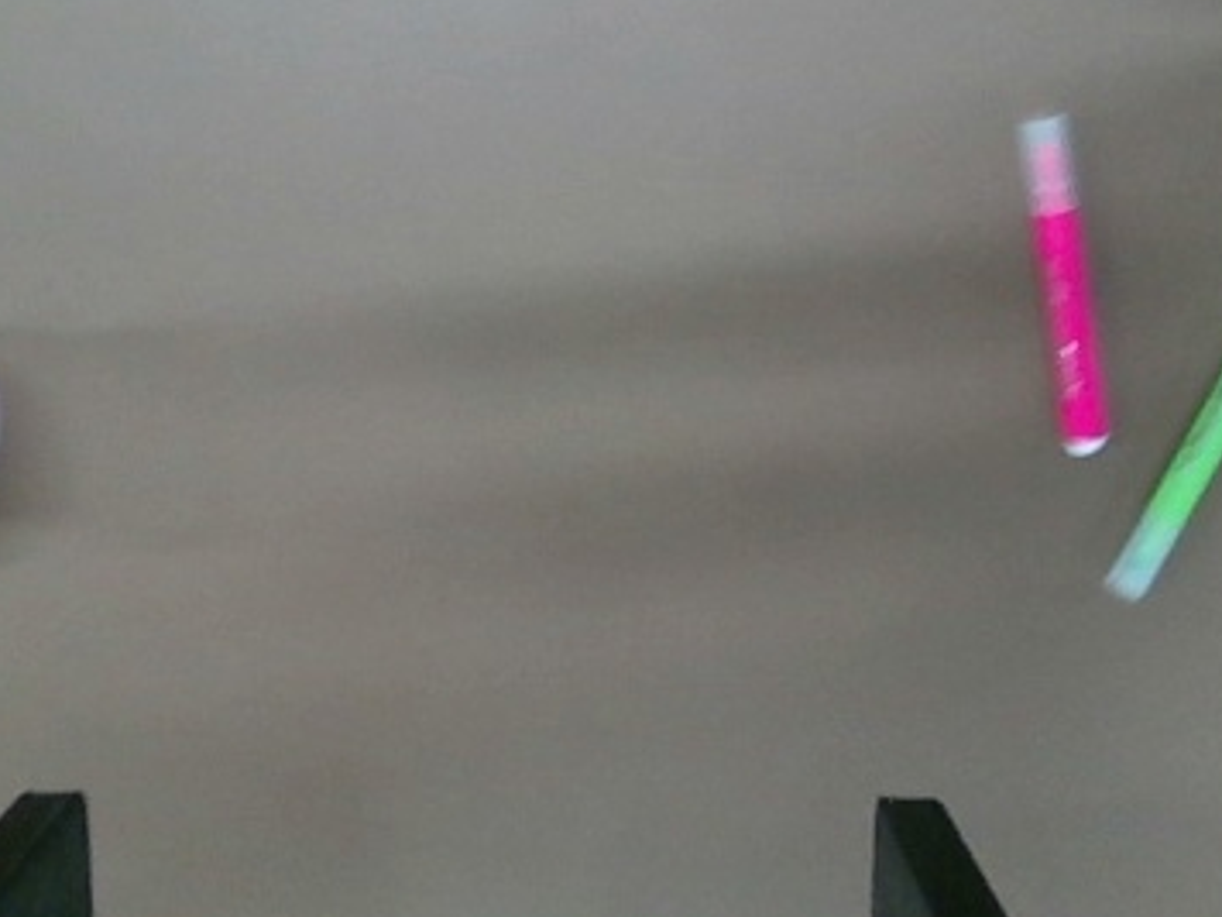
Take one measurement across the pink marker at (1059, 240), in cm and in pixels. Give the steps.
Real span ~ 13.1 cm
Edge pixels: (1042, 117), (1088, 451)
Span in the image = sqrt((1088 - 1042)**2 + (451 - 117)**2) = 337 px
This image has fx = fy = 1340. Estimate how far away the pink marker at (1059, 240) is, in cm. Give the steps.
Depth = focal length * real span / span in the image = 1340 * 13.1 / 337 = 52.1 cm
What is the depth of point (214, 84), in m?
0.49
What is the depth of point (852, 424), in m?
0.52
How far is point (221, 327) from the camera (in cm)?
51.6
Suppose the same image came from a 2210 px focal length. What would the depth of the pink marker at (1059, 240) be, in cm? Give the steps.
Depth = focal length * real span / span in the image = 2210 * 13.1 / 337 = 85.9 cm
